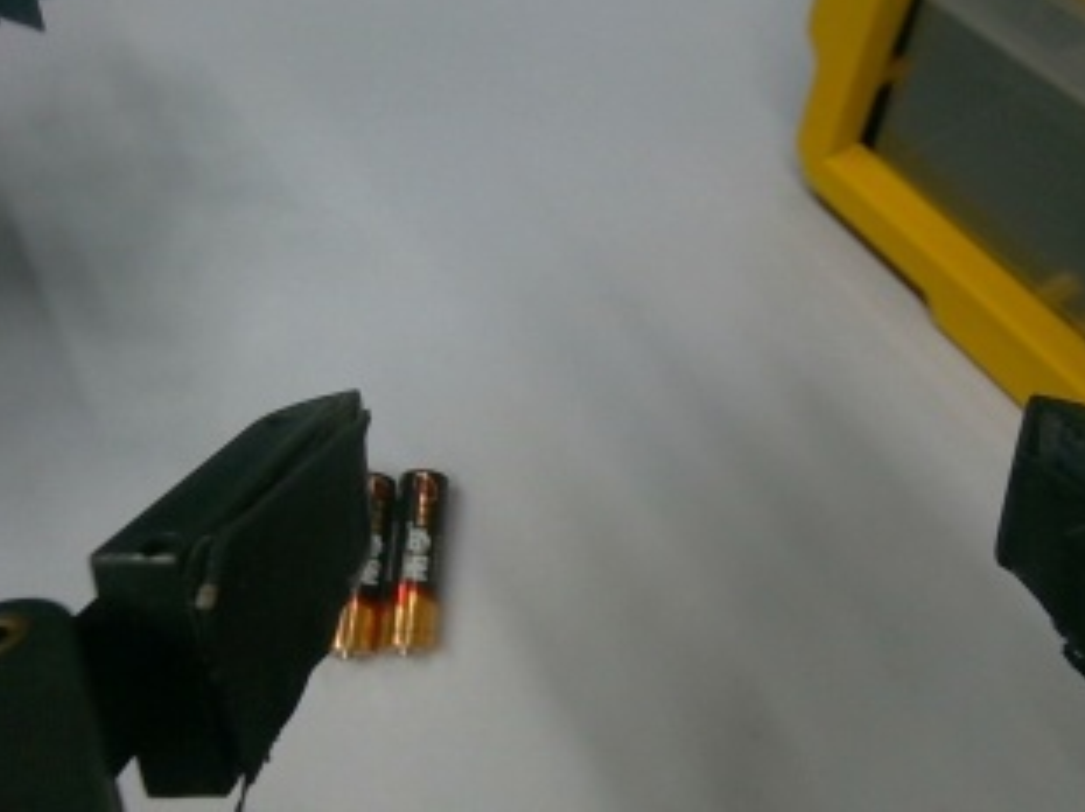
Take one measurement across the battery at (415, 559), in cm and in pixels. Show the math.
Real size ≈ 4.9 cm
Edge pixels: (410, 653), (421, 471)
Size in pixels = √((421 − 410)² + (653 − 471)²) = 182 px
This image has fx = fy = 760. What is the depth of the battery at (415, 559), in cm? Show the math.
Depth = focal length × real size / size in pixels = 760 × 4.9 / 182 = 20.5 cm
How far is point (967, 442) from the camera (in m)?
0.235
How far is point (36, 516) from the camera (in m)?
0.223
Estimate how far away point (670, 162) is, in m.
0.294
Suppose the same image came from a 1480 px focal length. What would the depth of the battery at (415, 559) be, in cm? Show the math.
Depth = focal length × real size / size in pixels = 1480 × 4.9 / 182 = 39.8 cm
